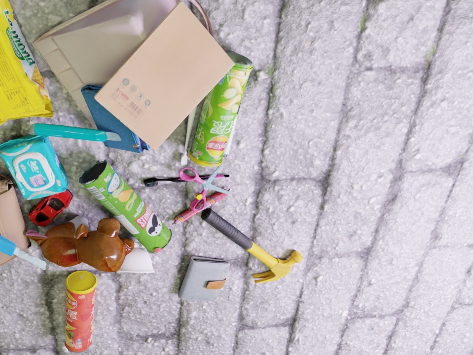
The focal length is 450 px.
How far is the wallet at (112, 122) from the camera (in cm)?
82.4
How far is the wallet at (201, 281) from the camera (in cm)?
113.0
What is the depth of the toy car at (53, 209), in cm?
95.6
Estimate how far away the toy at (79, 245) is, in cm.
95.1
